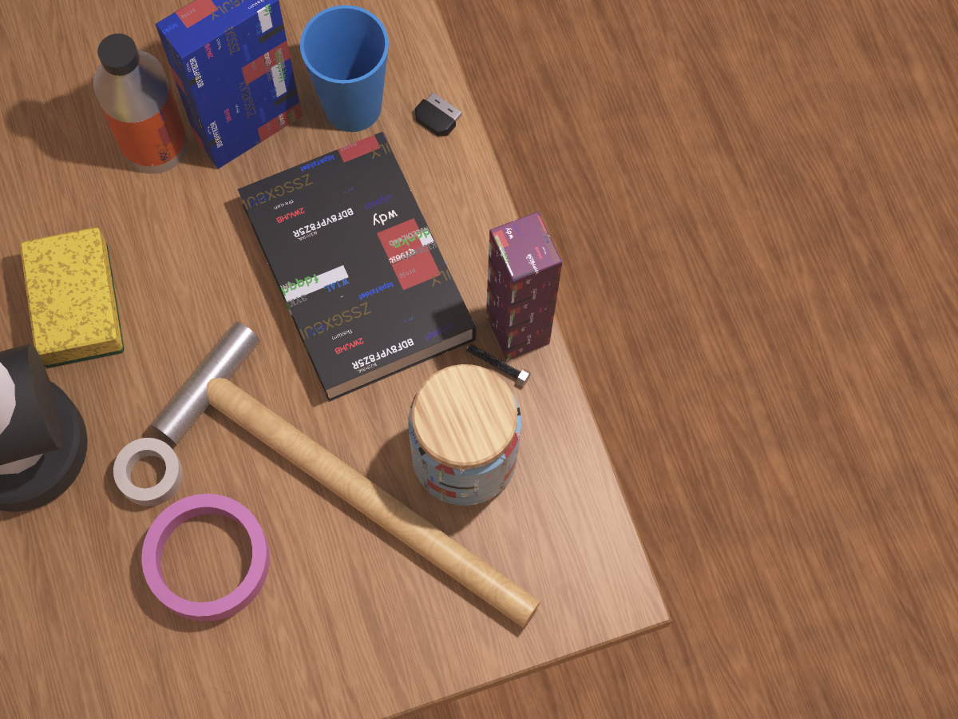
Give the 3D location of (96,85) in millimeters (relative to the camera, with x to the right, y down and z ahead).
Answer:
(-307, -219, 1276)

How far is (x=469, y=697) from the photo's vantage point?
6.930ft

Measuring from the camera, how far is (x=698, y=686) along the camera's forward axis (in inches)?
83.47

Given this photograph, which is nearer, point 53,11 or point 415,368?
point 415,368

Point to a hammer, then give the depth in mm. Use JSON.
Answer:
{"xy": [330, 470], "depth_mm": 1271}

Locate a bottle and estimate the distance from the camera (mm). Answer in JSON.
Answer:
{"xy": [139, 105], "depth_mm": 1273}

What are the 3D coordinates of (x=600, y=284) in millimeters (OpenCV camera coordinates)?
(176, -109, 2304)

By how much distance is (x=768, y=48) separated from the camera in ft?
7.978

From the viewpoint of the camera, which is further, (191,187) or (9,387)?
(191,187)

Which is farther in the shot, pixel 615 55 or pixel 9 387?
pixel 615 55

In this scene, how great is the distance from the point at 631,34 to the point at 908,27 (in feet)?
1.399

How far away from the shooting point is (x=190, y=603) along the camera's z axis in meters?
1.237

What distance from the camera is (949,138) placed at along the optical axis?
2.385 metres

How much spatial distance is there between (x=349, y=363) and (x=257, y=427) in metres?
0.090

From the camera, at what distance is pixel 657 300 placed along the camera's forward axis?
229.7 cm

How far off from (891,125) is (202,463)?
4.751 ft

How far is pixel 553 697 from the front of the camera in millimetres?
2113

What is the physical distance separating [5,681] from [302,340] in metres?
0.358

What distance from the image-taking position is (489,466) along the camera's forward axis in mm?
1195
